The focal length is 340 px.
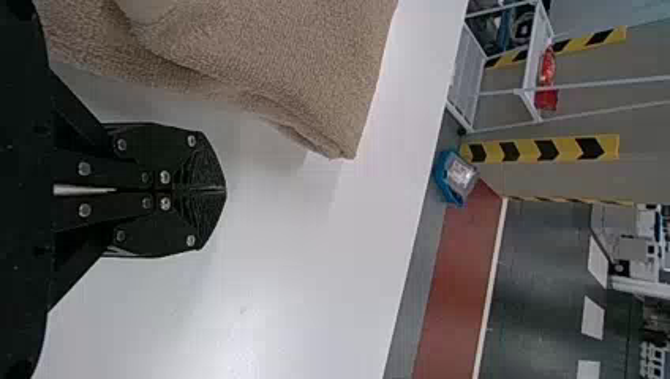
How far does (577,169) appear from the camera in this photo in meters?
1.854

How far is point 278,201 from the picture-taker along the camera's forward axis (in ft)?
0.876

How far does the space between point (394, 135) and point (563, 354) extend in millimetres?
5224

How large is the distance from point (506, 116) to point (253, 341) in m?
2.080

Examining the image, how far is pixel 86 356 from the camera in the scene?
18.4cm

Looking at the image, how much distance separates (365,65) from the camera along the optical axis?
257mm

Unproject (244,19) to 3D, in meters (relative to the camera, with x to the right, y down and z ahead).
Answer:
(-0.054, -0.096, 0.194)

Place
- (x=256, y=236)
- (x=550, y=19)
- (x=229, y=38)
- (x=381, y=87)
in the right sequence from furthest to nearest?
(x=550, y=19) > (x=381, y=87) > (x=256, y=236) > (x=229, y=38)

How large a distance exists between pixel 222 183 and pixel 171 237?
1.67 inches

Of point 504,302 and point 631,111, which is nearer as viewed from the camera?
point 631,111

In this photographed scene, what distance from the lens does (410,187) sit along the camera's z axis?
392 millimetres

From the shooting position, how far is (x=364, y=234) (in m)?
0.339

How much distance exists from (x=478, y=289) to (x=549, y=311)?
6.355ft

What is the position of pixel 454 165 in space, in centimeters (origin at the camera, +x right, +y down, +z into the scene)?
(64.8, -13.1, 194.7)

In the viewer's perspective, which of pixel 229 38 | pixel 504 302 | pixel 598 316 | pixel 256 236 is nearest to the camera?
pixel 229 38

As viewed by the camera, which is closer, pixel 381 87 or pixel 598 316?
pixel 381 87

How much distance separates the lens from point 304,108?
0.223 meters

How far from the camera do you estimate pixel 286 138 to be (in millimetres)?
265

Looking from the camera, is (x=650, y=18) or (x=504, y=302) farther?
(x=504, y=302)

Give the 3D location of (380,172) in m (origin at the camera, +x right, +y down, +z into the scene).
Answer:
(0.041, -0.016, 0.353)

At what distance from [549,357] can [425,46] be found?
15.193ft

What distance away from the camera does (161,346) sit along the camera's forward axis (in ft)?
0.691

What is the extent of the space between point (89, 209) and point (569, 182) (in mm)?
2411
